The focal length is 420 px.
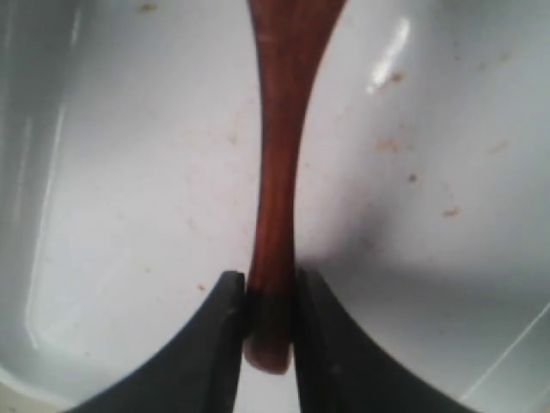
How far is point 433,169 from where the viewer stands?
114mm

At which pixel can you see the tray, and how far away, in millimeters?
(130, 190), 127 millimeters

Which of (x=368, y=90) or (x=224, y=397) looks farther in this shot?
(x=368, y=90)

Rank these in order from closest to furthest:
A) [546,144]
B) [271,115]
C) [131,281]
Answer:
[271,115] → [546,144] → [131,281]

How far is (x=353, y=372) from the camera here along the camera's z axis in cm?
7.0

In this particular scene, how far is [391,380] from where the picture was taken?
0.068 metres

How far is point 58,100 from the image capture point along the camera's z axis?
0.385 feet

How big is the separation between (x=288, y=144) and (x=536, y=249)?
82 millimetres

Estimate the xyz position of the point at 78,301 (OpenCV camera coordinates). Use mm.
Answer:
(-68, 39, 150)

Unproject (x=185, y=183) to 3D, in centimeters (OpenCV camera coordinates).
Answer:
(-2.6, -0.2, 12.4)

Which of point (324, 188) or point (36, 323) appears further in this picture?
point (36, 323)

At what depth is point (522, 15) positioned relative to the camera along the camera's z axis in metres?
0.097

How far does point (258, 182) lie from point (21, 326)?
0.356 feet

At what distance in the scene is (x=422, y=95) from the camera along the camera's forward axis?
0.106 meters

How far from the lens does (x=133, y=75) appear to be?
0.369ft

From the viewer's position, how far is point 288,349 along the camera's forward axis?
114 mm

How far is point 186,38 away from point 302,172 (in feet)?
0.152

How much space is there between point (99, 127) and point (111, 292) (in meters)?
0.059

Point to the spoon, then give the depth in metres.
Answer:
(279,172), 0.093 metres
